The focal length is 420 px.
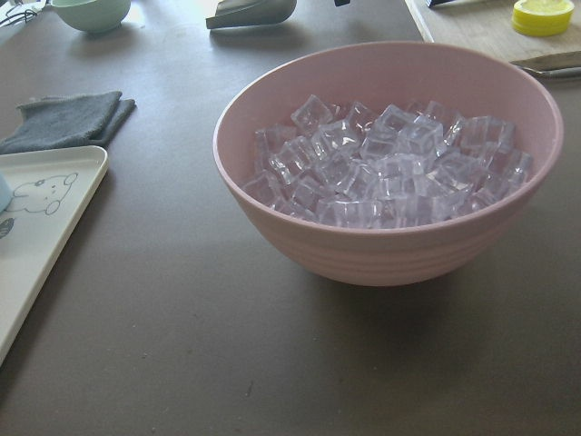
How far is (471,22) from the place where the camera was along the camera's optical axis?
18.75 inches

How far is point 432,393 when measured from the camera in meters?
0.226

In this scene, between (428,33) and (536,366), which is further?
(428,33)

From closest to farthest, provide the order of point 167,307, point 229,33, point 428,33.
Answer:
1. point 167,307
2. point 428,33
3. point 229,33

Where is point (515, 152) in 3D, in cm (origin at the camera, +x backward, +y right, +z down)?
(-24.5, 13.0, -4.0)

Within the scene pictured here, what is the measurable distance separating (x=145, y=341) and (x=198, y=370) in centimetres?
4.2

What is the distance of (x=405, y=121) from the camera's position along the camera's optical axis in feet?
0.938

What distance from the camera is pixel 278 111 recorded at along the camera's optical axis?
30.8 centimetres

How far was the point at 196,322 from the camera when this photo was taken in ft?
0.897

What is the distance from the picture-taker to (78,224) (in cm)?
34.7

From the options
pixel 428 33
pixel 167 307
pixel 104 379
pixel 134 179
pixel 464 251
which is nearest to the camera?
pixel 464 251

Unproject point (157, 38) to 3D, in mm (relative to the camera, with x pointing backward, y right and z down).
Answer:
(-562, -178, -242)

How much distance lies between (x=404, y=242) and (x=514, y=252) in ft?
0.453

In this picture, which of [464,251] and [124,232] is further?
[124,232]

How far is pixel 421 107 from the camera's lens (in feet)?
1.013

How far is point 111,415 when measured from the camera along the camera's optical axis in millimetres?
240

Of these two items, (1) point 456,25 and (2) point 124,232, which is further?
(1) point 456,25

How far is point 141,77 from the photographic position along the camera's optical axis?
0.497 metres

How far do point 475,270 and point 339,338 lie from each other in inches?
3.96

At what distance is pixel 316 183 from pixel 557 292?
0.162 metres

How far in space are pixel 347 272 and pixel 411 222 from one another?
0.158ft

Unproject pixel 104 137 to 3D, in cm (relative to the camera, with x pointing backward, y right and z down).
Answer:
(-42.1, -18.5, -8.3)

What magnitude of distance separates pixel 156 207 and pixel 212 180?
2.04 inches
